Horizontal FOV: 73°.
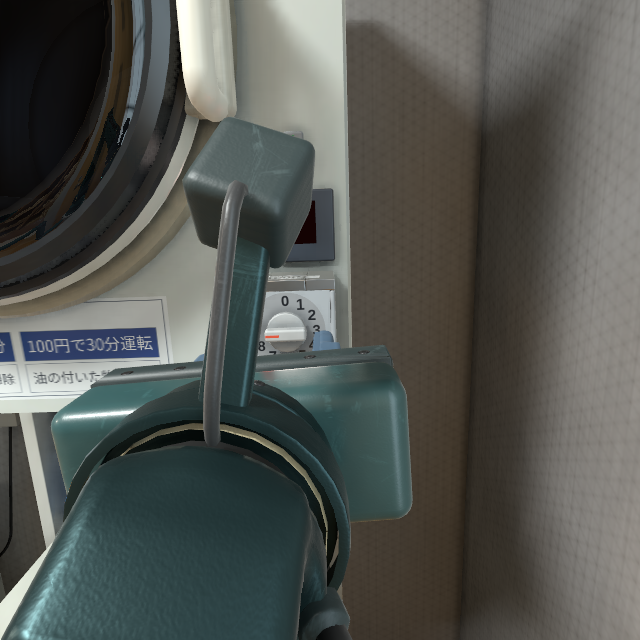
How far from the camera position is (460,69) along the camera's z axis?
39.05 inches

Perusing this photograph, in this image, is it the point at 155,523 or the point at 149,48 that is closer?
the point at 155,523

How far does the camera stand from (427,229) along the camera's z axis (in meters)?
1.071

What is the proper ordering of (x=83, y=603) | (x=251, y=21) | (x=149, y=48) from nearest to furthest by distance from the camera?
1. (x=83, y=603)
2. (x=149, y=48)
3. (x=251, y=21)

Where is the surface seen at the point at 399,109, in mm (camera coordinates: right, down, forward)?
(186, -493, 1012)

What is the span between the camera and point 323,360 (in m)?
0.159

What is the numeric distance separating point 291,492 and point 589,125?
71.9 cm

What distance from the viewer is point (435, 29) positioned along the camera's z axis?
0.975 meters

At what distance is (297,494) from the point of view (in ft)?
0.285

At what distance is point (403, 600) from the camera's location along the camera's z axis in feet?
4.303

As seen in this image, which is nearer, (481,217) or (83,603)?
(83,603)

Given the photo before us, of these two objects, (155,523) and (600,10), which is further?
(600,10)

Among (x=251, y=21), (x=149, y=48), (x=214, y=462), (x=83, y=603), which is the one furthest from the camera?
(x=251, y=21)

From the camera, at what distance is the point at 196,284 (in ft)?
1.201

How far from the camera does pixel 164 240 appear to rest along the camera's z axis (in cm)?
35.1

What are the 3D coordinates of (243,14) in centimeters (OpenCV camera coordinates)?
(-5.7, -22.8, 32.1)

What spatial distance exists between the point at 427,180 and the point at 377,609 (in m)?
1.257

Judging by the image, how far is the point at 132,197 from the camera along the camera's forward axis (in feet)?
1.009

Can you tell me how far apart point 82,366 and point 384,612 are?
4.377 ft

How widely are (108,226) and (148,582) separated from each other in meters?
0.294

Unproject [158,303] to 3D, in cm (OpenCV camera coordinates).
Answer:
(-13.8, -1.4, 36.9)

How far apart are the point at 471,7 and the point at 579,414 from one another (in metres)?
0.898

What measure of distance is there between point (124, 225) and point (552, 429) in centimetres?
73.2
